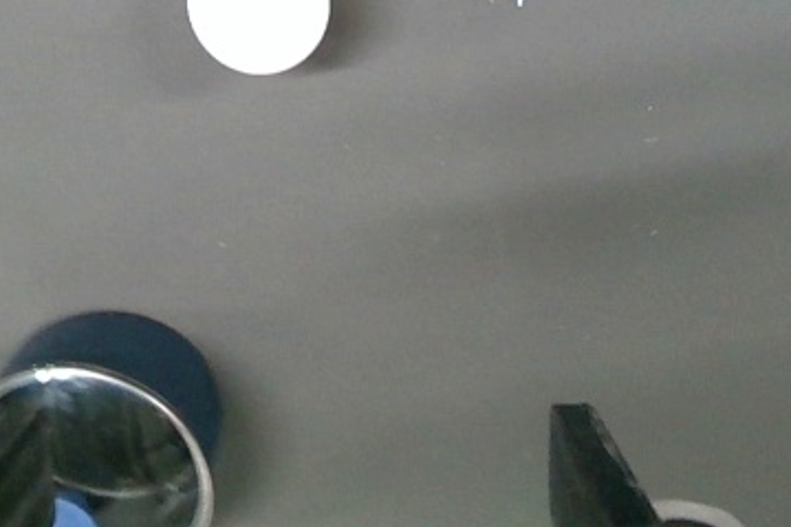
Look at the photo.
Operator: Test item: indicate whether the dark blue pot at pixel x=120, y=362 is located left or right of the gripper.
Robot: It's left for the dark blue pot at pixel x=120, y=362.
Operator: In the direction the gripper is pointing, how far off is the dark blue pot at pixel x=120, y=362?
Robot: 14.6 in in the pointing direction.
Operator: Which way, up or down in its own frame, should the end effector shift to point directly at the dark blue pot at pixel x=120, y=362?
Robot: For pointing at the dark blue pot at pixel x=120, y=362, the required vertical shift in the gripper frame is down.
